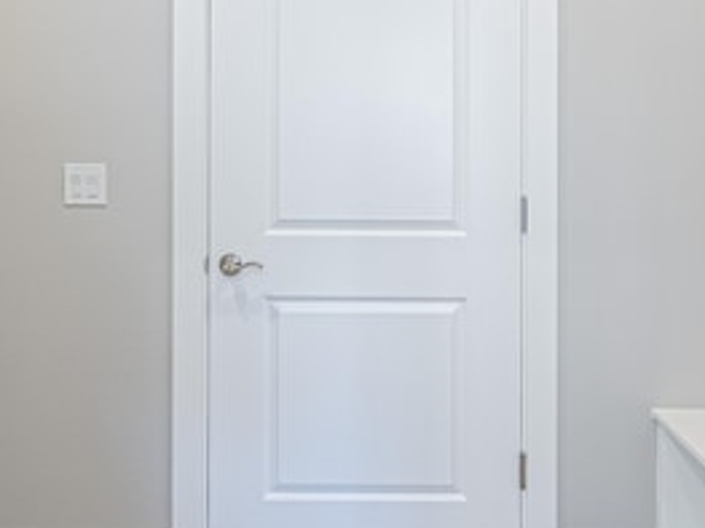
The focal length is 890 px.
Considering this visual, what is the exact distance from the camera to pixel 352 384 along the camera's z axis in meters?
2.57

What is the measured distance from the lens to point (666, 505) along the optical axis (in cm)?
253

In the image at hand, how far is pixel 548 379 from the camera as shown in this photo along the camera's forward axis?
2.53 m

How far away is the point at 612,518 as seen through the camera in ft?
8.50

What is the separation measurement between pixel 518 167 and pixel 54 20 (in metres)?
1.36

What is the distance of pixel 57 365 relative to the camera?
258cm

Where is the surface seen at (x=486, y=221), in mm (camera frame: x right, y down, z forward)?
(377, -127, 2494)

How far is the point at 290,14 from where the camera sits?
243 cm

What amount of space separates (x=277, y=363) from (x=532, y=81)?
1.06m

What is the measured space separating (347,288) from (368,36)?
708mm

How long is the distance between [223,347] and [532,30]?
123 centimetres

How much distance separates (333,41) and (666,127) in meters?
0.96

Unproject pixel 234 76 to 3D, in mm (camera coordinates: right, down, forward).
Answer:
(-328, -528, 2452)

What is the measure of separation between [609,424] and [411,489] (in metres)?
0.59

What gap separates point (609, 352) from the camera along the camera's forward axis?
8.30ft

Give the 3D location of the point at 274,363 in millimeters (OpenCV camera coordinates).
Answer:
(-216, 268, 2569)

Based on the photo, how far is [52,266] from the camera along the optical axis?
2.54 metres

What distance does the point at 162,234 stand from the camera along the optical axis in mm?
2518
